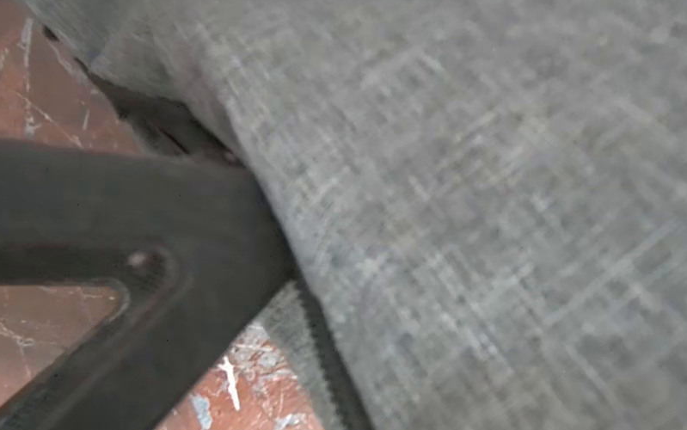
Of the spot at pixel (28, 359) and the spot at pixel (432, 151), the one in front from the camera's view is the spot at pixel (432, 151).
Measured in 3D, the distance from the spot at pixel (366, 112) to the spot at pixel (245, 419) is 10 centimeters.
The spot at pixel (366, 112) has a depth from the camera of 7 centimeters.
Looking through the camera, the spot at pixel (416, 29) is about 8 centimeters away.
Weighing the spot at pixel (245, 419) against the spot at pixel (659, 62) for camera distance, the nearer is the spot at pixel (659, 62).
